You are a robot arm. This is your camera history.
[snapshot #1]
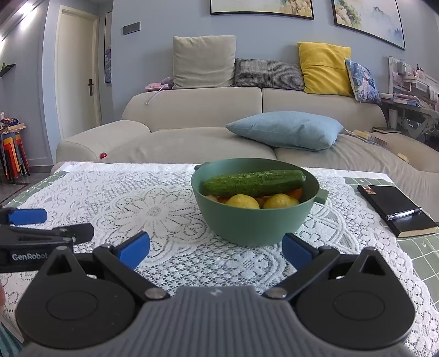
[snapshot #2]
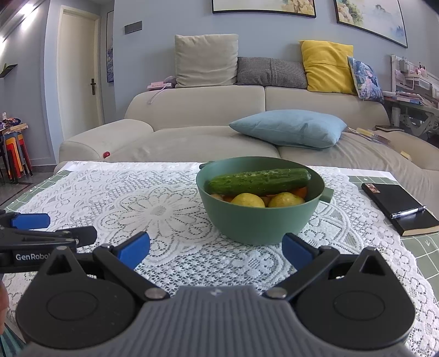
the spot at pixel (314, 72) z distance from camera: 113cm.
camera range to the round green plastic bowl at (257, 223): 24cm.
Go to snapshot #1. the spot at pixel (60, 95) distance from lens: 179cm.
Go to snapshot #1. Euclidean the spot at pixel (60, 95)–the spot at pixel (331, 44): 288cm.
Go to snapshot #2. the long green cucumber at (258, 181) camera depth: 31cm.
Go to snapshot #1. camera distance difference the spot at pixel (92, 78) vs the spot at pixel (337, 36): 126cm.
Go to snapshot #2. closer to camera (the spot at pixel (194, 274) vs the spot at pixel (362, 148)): The spot at pixel (194, 274).
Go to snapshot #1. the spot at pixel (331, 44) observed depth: 111cm.
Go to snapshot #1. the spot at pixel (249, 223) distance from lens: 24cm.
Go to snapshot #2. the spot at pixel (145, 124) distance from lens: 130cm.
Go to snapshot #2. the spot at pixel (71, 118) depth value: 208cm.
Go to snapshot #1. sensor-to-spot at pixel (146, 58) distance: 135cm.
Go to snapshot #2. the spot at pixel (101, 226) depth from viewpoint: 33cm.
